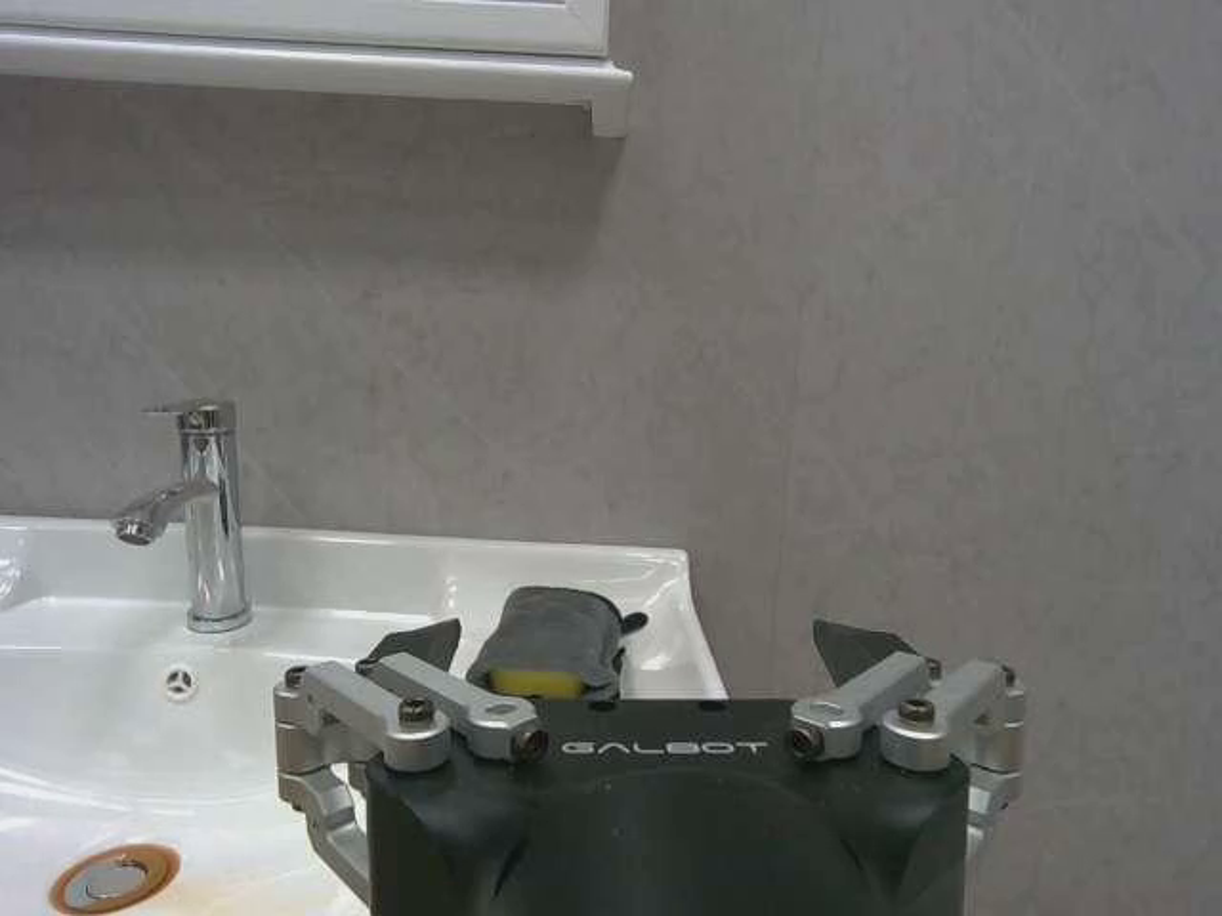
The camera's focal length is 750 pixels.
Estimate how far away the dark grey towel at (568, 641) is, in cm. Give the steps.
Actual size ~ 9.4 cm
Edge pixels: (493, 633), (619, 647)
Size in the image = sqrt((619 - 493)**2 + (647 - 633)**2) = 127 px
Distance = focal length * actual size / size in the image = 750 * 9.4 / 127 = 55.5 cm
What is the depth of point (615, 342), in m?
0.671
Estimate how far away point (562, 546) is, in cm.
69.0
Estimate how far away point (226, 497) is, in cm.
60.9
